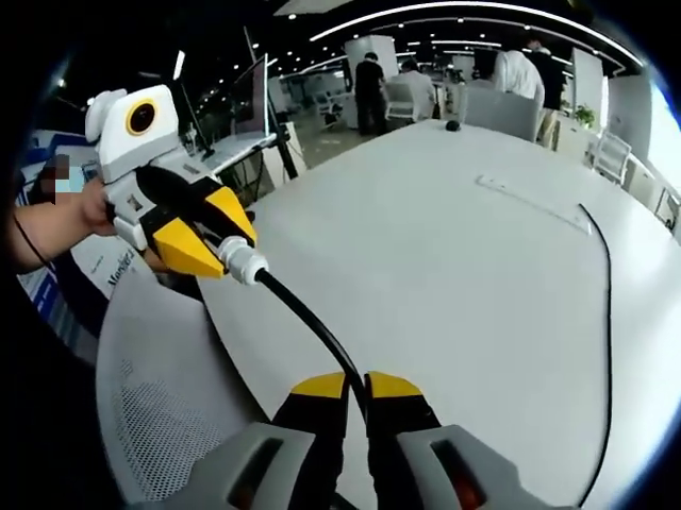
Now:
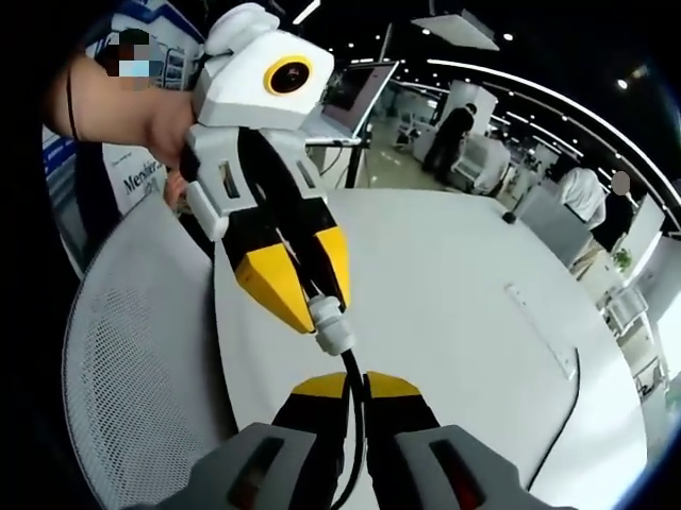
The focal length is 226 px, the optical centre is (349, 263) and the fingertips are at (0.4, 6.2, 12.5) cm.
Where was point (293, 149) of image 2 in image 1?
[178, 160]
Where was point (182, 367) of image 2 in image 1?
[208, 395]
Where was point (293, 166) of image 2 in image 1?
[179, 169]
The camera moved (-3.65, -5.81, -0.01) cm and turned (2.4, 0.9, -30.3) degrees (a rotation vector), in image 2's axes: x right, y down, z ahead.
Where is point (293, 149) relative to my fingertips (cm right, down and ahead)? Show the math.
Same point in image 1: (178, 160)
Lens distortion: too large to triangulate
Depth by eye ~ 13.5 cm
Right of the camera ~ -3.8 cm
Down from the camera ~ -7.7 cm
From the fingertips = (right, down, depth) - fingertips = (-3.8, -7.7, 13.5) - (0.4, 6.2, 12.5) = (-4.2, -13.9, 1.0) cm
If I closed now, would that point be between the fingertips? no
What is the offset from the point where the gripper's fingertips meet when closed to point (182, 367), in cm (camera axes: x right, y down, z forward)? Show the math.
Same point in image 1: (208, 395)
Lens distortion: too large to triangulate
Depth by eye ~ 18.6 cm
Right of the camera ~ -19.3 cm
Down from the camera ~ 12.0 cm
From the fingertips = (right, down, depth) - fingertips = (-19.3, 12.0, 18.6) - (0.4, 6.2, 12.5) = (-19.7, 5.8, 6.1) cm
If I closed now, would that point be between the fingertips? no
